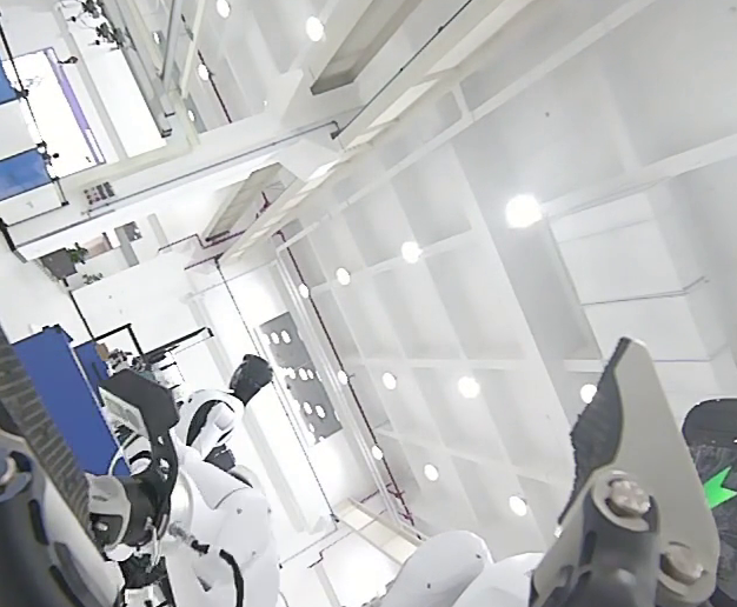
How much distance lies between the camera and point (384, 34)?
17.308ft

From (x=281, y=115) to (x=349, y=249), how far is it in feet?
6.72

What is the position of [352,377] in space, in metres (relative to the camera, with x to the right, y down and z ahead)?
(-0.231, 1.072, 8.202)

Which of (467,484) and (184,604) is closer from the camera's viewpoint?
(184,604)

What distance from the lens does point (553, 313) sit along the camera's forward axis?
17.094 ft

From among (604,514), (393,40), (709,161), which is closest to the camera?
(604,514)

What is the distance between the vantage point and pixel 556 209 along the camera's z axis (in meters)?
4.73

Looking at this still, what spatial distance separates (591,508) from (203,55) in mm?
8269

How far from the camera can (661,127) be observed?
3878 millimetres

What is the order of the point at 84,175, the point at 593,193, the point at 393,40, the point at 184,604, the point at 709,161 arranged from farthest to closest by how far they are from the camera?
the point at 84,175 > the point at 393,40 > the point at 593,193 > the point at 709,161 > the point at 184,604

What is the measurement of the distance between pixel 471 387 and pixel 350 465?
8.281ft

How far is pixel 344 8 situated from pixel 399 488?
620.8cm

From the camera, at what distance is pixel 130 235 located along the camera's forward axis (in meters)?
7.00

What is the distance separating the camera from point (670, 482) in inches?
3.71

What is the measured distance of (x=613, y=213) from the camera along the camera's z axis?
432.3 cm

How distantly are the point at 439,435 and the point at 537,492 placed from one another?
1524 millimetres

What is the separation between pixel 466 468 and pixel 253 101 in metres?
5.22

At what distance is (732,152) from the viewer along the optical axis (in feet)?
11.72

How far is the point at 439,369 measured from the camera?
673.6 cm

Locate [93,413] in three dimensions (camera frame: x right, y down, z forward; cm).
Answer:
(-81.8, 32.8, 159.9)

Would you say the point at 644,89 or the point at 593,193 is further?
the point at 593,193

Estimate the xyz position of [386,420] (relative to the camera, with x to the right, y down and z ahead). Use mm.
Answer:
(259, 1667, 8040)

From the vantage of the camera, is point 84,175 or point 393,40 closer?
point 393,40
